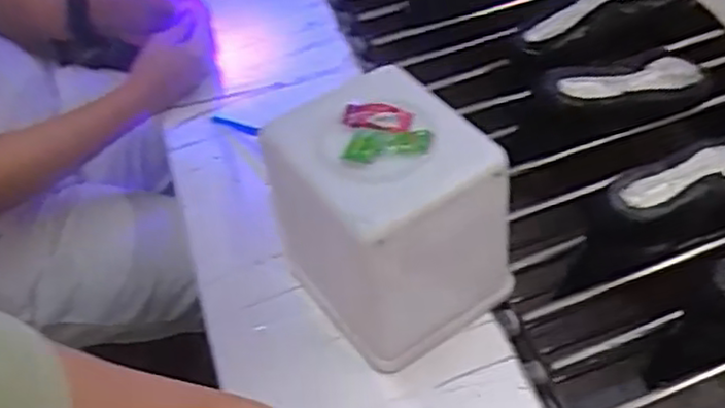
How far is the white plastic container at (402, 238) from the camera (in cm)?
59.0
